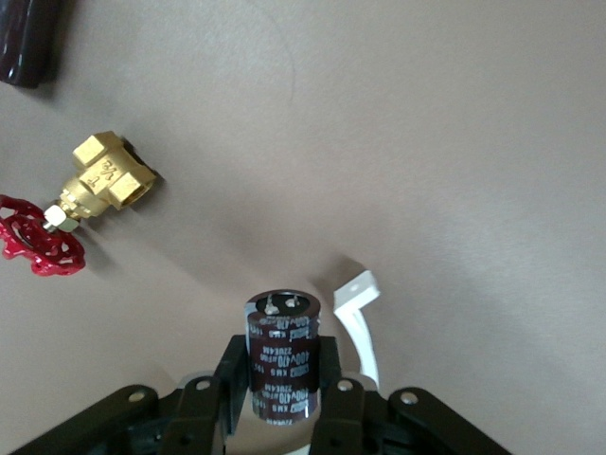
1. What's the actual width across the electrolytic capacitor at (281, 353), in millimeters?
About 28mm, judging by the image.
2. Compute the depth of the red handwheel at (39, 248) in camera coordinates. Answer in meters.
Approximately 0.181m.
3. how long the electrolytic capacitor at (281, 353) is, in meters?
0.054m, roughly.
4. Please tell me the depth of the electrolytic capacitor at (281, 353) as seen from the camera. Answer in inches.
5.4in or so.
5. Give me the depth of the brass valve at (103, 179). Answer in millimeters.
Depth: 184mm.
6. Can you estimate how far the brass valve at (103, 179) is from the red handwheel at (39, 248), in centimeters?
Somewhere around 4.6cm.
